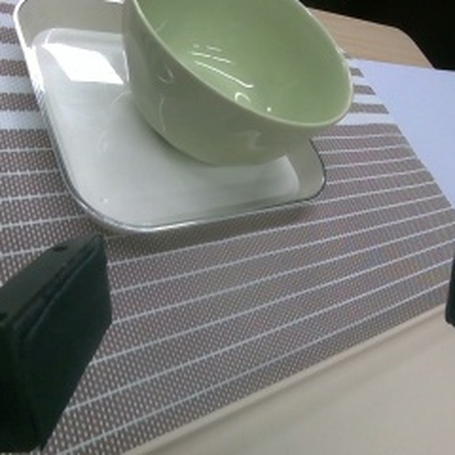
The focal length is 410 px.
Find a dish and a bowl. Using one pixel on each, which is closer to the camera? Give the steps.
Dish: at (145, 190), depth: about 20.3 cm
Bowl: at (243, 90), depth: about 26.1 cm
Compare the depths: 20.3 < 26.1
Answer: dish
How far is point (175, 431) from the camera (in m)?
0.15
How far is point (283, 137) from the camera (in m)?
0.18
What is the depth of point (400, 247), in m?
0.28
